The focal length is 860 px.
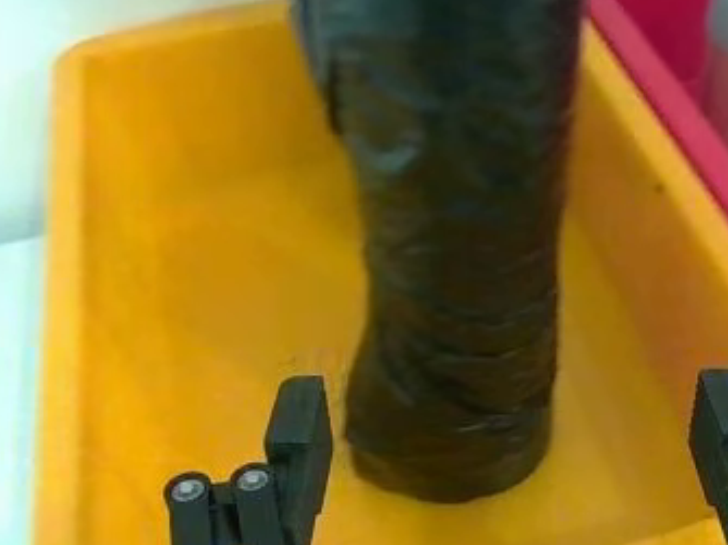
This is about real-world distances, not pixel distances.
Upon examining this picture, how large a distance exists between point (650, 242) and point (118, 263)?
16.6 cm

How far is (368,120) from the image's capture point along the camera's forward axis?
0.532ft

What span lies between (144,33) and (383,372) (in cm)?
16.7

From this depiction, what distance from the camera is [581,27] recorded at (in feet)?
0.507

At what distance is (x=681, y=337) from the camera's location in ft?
0.786

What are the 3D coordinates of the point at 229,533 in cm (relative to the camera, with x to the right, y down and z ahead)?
(-2.3, 4.5, 14.9)

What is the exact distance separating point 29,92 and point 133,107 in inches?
1.47

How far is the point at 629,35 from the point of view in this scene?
28.2cm

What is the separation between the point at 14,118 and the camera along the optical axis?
33.5cm

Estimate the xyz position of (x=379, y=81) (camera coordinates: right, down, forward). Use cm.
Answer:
(0.3, -3.3, 15.2)

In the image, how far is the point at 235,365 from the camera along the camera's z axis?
0.972 ft

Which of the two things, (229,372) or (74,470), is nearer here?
(74,470)

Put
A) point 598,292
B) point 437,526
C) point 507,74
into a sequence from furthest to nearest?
point 598,292, point 437,526, point 507,74

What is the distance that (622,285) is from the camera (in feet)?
0.923

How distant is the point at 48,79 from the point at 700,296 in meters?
0.240

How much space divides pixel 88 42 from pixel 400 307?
17.8cm

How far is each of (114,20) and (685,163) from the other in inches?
8.00

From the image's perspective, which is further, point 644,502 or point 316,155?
point 316,155

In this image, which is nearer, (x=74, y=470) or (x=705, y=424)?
(x=705, y=424)

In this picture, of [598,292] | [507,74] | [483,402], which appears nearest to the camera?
[507,74]

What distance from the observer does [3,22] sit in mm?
310

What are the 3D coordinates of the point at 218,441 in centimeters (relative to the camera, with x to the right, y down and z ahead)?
(-4.5, 5.4, 27.7)

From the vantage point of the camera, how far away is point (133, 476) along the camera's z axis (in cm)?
23.3
